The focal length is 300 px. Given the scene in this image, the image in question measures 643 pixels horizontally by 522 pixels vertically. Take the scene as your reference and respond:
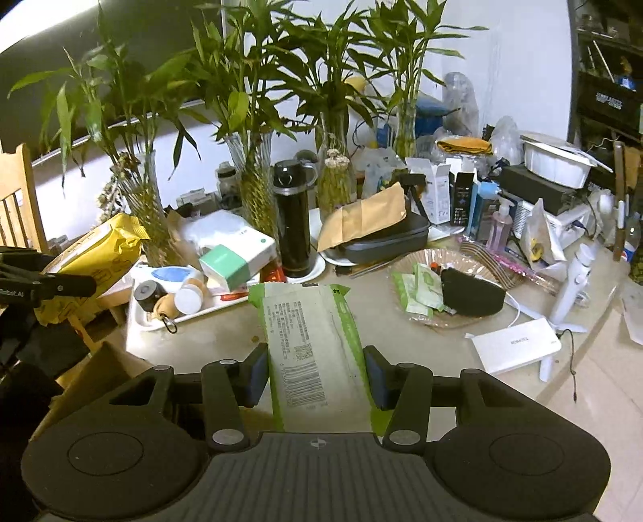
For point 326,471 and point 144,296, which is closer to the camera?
point 326,471

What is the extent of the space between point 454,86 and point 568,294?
4.042ft

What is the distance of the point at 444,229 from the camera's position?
0.760 m

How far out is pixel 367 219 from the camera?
23.88 inches

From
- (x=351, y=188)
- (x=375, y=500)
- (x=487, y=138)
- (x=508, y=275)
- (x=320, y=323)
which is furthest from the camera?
(x=487, y=138)

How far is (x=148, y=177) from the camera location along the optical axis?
0.548m

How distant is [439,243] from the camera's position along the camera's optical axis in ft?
2.322

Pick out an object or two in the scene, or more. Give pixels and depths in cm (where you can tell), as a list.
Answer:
- black pouch (469, 292): 49.0 cm
- brown paper bag (366, 217): 61.3 cm
- white flat box (518, 349): 40.4 cm
- glass dish (418, 257)
- glass vases (252, 192)
- cluttered table (496, 387): 7.3 cm

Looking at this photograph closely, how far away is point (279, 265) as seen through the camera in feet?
2.140

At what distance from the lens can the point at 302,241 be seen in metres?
0.605

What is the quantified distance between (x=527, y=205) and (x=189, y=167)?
3.824 ft

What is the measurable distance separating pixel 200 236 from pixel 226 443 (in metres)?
0.658

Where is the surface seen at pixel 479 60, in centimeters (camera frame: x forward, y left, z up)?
(101.6, -78.3, 106.8)

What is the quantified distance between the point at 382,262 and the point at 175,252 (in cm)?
48.2

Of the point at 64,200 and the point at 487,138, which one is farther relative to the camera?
the point at 487,138

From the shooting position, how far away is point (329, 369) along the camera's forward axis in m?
0.124

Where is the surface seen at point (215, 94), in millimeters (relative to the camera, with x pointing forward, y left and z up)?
(513, 212, 382)

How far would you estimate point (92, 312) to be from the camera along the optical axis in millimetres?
786
